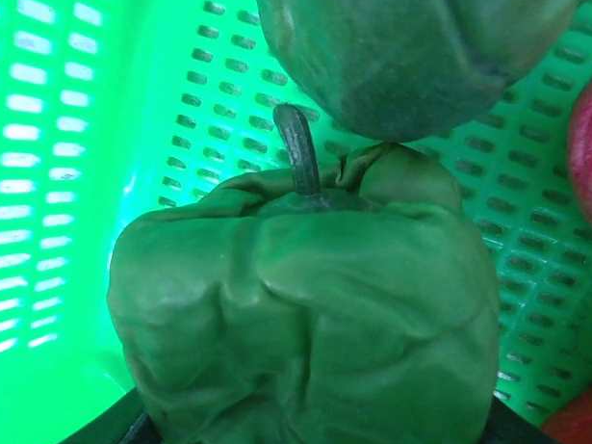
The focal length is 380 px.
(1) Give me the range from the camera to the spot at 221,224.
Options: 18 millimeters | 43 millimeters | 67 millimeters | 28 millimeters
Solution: 67 millimeters
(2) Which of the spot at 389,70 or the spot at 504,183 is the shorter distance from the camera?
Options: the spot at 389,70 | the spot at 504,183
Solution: the spot at 389,70
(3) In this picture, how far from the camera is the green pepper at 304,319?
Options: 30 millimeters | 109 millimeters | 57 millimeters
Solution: 57 millimeters
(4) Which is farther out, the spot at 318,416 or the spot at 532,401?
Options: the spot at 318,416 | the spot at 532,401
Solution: the spot at 532,401
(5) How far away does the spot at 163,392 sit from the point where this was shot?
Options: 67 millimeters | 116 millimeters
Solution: 67 millimeters
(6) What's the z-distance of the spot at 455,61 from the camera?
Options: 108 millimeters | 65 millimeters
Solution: 65 millimeters
